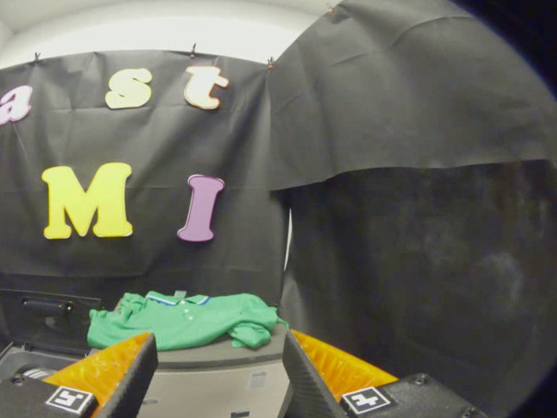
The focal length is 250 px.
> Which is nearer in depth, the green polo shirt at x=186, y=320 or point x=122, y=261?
the green polo shirt at x=186, y=320
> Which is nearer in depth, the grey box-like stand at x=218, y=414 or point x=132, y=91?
the grey box-like stand at x=218, y=414
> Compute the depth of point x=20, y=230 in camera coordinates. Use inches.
23.1 inches
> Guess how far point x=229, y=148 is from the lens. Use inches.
40.0 inches
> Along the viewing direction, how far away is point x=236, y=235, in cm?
101.6 centimeters
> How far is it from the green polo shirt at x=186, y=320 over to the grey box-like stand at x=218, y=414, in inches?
10.3 inches
